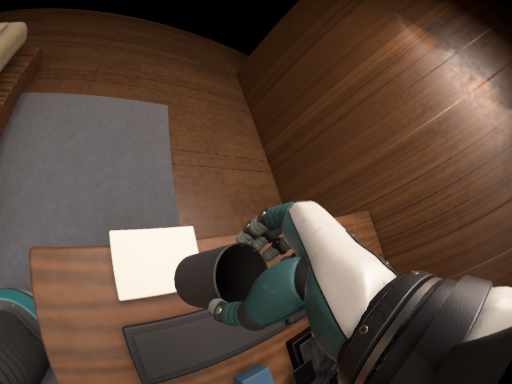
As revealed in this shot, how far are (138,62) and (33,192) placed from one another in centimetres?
164.5

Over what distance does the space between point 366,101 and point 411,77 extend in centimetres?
41.4

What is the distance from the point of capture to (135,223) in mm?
1085

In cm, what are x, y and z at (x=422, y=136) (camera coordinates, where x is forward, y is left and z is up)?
(101.7, -108.4, 36.1)

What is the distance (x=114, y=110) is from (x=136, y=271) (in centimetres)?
146.2

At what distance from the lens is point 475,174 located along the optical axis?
0.742 metres

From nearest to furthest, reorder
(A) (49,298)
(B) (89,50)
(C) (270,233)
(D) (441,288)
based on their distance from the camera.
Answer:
(D) (441,288) < (C) (270,233) < (A) (49,298) < (B) (89,50)

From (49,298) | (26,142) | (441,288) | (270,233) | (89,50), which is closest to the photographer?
(441,288)

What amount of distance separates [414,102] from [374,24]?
0.808 metres

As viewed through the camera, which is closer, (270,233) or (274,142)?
(270,233)

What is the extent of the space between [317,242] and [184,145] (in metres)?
1.655

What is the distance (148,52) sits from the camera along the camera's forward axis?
5.862 ft

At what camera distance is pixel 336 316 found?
6.2 cm

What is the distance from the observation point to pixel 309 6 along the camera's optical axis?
1614mm

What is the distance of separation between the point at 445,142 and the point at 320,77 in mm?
1188

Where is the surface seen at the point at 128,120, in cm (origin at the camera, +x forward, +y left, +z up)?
(132.2, 97.6, 54.7)

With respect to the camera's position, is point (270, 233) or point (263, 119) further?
point (263, 119)

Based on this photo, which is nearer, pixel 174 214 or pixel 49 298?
pixel 49 298

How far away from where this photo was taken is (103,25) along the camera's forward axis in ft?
4.945

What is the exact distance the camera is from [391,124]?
46.60 inches

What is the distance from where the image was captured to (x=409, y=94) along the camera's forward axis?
105.0cm

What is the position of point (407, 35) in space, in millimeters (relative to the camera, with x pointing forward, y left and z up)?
(953, -1147, 1185)

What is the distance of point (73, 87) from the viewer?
1090mm
